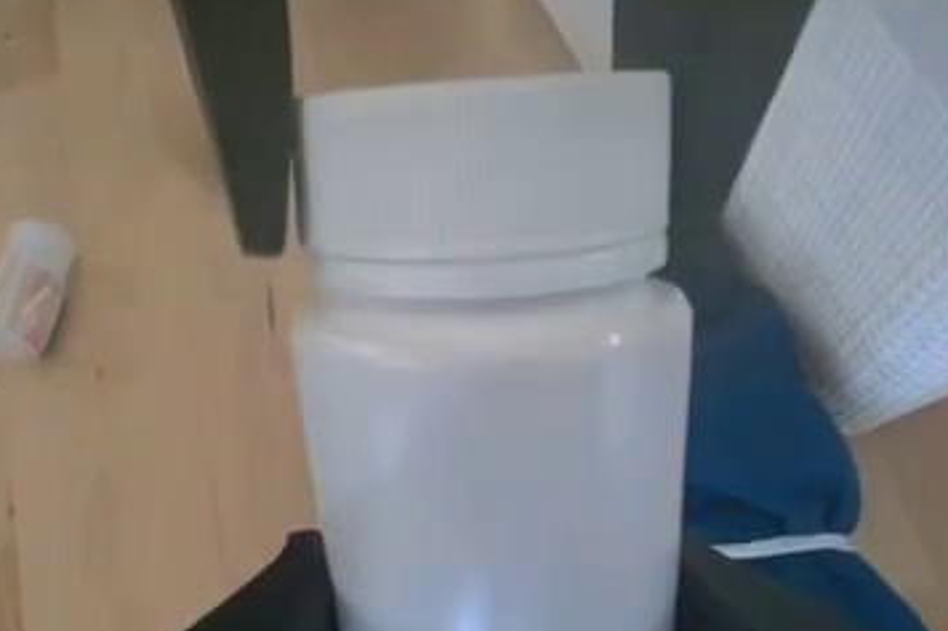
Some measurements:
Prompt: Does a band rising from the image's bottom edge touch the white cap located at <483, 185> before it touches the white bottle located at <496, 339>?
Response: no

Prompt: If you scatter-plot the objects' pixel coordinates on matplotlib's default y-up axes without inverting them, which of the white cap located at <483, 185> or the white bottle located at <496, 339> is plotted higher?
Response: the white bottle

